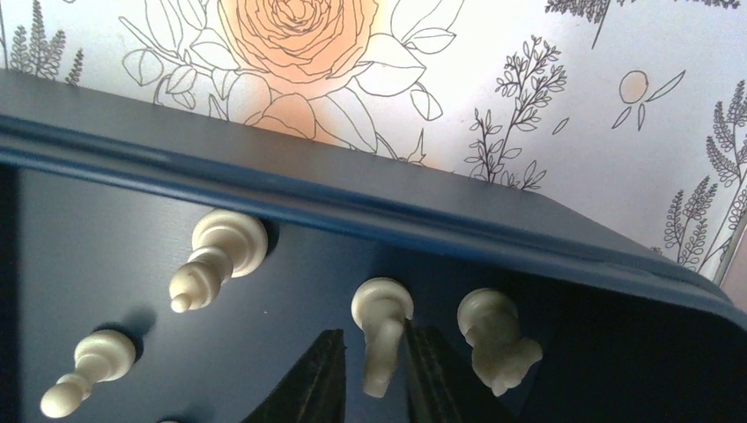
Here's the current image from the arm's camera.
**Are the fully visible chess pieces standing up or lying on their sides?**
They are standing upright on their bases.

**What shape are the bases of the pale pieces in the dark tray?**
The bases are round.

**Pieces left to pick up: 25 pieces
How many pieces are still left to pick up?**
25 pieces

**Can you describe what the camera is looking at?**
Several cream-coloured chess pieces stand in a dark blue tray or box with a raised rim. Beyond the rim is a white surface printed with line-drawn flowers and leaves, including a large orange bloom. Dark gripper fingers reach in from the bottom edge.

**What size is the white knight located at [498, 339] along its longest edge?**
It comes to about 3 cm.

